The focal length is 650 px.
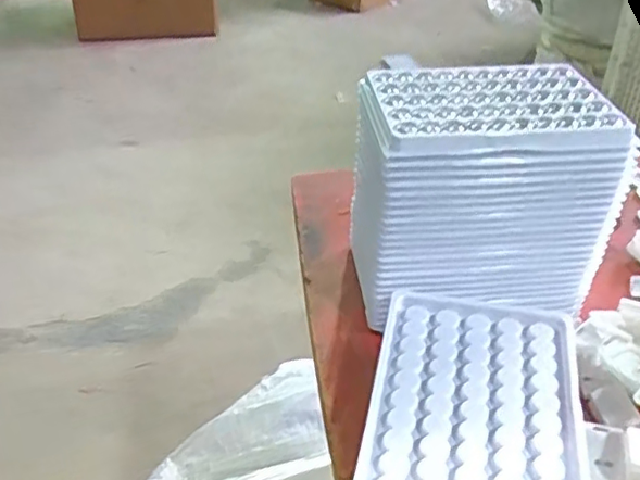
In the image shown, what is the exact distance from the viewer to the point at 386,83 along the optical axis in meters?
0.357

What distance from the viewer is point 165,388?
1.024m

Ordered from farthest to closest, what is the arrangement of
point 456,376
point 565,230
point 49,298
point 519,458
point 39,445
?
point 49,298
point 39,445
point 565,230
point 456,376
point 519,458

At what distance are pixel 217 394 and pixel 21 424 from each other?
0.958 ft

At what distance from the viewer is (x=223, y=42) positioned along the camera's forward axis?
75.42 inches

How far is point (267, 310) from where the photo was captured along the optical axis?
3.817 ft

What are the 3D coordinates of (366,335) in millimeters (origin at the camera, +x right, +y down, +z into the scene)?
(27, 55, 378)

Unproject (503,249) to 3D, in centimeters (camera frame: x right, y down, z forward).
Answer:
(9.9, 0.5, 34.8)

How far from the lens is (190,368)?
3.462ft

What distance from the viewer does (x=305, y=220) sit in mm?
472

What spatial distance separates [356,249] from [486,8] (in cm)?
257.2

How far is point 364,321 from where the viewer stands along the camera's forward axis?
0.386 metres

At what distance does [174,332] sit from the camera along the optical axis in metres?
1.100

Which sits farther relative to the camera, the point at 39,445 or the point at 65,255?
the point at 65,255

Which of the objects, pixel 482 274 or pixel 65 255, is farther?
pixel 65 255

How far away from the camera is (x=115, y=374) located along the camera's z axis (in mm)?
1015

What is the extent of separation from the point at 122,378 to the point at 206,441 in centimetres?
32.9

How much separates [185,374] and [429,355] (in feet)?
2.599

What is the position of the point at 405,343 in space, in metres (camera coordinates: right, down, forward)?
(0.044, 0.053, 0.328)

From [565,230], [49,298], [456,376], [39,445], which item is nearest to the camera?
[456,376]

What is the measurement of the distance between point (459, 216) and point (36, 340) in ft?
3.033

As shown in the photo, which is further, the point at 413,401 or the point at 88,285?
the point at 88,285

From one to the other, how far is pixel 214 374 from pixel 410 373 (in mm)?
784
